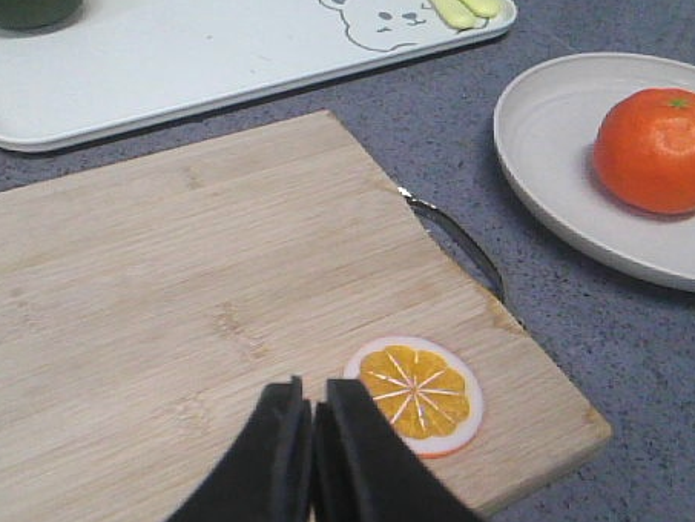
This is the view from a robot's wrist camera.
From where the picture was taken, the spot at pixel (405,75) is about 19.9 inches away.
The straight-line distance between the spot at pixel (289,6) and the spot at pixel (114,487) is 15.1 inches.
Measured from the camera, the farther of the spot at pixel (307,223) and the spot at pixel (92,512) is the spot at pixel (307,223).
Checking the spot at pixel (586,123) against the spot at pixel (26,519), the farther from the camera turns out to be the spot at pixel (586,123).
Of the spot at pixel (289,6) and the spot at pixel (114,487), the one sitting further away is the spot at pixel (289,6).
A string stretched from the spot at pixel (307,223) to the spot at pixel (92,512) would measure 6.7 inches.
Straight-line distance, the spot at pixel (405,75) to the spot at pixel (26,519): 14.1 inches.
